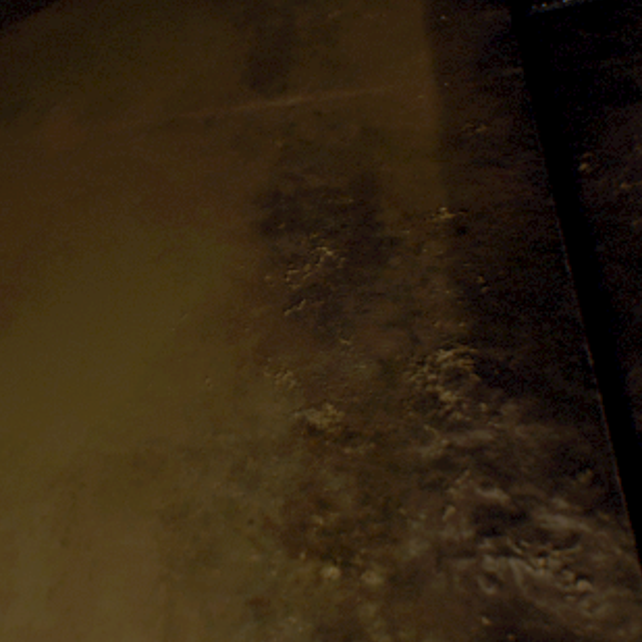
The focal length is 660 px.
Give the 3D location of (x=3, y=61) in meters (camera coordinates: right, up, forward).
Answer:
(-0.84, 0.69, 1.60)

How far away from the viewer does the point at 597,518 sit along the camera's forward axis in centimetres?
86

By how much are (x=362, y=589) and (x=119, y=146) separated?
965mm

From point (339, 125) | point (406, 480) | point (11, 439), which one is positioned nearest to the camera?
point (406, 480)

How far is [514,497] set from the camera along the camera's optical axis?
88 centimetres

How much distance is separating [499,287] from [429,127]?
36 centimetres

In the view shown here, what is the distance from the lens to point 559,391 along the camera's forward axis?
0.94 meters

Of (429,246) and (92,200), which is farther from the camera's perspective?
(92,200)

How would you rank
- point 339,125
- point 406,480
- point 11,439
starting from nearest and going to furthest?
point 406,480
point 11,439
point 339,125

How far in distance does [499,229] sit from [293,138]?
1.40 ft

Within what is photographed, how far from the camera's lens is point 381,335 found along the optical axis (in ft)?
3.33

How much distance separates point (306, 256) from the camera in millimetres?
1111

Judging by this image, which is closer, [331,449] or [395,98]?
[331,449]

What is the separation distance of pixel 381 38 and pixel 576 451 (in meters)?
0.91

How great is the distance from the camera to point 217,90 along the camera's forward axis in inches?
54.3

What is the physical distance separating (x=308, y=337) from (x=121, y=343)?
31 centimetres

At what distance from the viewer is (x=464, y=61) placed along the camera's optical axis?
130 centimetres

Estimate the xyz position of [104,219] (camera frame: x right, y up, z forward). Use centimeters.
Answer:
(-42, 20, 123)

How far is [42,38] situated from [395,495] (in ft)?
4.83

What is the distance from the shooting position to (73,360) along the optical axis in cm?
107

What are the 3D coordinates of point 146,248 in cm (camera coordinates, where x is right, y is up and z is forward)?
(-32, 14, 117)

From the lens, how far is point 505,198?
43.8 inches

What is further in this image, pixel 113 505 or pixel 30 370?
pixel 30 370
